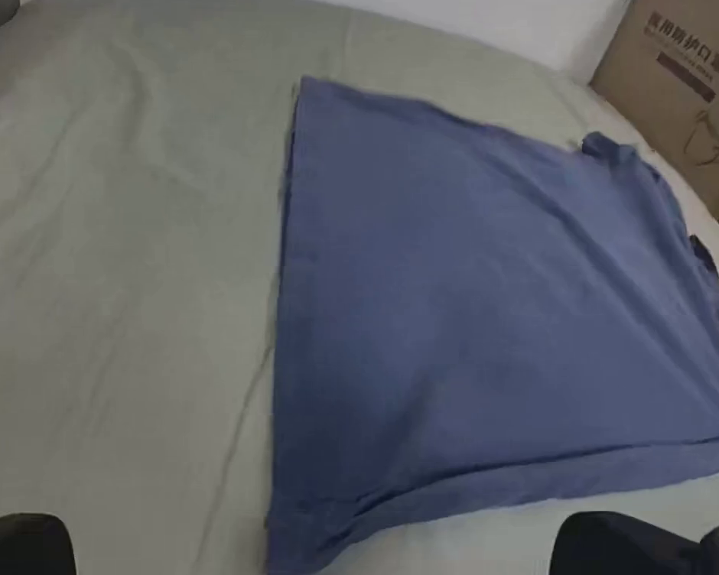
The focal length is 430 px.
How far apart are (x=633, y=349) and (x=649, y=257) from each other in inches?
7.94

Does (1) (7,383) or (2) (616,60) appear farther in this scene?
(2) (616,60)

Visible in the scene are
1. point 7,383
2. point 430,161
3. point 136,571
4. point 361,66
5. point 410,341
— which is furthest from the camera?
point 361,66

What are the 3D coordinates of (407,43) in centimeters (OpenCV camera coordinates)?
(10.1, -47.2, 76.0)

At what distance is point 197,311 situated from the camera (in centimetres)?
25.3

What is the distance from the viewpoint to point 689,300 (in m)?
0.454

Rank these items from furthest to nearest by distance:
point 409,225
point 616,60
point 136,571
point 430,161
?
point 616,60 → point 430,161 → point 409,225 → point 136,571

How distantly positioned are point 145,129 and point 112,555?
35.8 centimetres

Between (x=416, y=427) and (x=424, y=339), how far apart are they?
0.216 ft

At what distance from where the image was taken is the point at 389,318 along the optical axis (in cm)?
29.1

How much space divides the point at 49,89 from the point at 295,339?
1.403ft

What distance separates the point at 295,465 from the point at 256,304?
105mm

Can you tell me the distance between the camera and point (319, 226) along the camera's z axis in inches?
12.98

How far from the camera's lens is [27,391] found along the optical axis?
7.44 inches

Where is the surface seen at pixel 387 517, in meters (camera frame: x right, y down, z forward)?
(0.016, 0.117, 0.203)

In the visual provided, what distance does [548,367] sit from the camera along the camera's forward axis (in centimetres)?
30.4

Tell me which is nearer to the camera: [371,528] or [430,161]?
[371,528]

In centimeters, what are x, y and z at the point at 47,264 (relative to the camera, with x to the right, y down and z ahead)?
(-20.8, -1.9, 24.2)

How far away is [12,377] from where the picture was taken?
19.1cm

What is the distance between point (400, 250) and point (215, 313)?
0.501ft

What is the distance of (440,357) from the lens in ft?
0.922

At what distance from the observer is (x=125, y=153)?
0.333m

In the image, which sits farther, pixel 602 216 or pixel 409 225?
pixel 602 216
